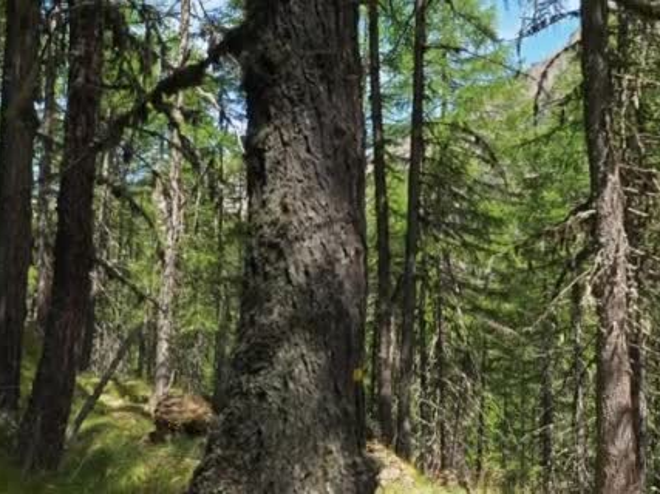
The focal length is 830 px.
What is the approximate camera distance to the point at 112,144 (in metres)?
4.52

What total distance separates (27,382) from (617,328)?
37.3 feet

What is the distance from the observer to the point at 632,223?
888cm

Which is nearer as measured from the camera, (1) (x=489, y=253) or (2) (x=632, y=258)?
(2) (x=632, y=258)

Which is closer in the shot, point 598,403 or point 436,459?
point 598,403

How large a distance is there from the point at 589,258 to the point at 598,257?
0.93m

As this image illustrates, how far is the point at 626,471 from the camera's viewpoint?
315 inches

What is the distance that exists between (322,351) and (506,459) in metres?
31.5

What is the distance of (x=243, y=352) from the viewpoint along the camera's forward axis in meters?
3.43

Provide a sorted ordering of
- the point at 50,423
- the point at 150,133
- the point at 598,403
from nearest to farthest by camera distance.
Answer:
the point at 150,133
the point at 50,423
the point at 598,403

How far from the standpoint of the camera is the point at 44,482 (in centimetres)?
441

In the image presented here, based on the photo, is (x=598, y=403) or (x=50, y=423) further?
(x=598, y=403)

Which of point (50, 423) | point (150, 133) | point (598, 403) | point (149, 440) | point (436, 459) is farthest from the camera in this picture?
point (436, 459)

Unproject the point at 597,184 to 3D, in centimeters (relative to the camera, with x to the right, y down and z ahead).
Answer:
(266, -62, 827)

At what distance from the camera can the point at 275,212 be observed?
346cm

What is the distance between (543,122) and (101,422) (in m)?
14.9

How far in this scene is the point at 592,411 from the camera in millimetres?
13162

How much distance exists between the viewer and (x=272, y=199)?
348cm

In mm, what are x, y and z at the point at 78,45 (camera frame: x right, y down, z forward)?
(-2266, -1814, 7387)

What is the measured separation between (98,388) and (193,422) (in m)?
6.63

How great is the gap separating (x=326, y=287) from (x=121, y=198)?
5.21m

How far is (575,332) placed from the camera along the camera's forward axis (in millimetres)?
8369

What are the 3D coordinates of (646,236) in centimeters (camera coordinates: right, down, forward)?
(341, -11, 895)
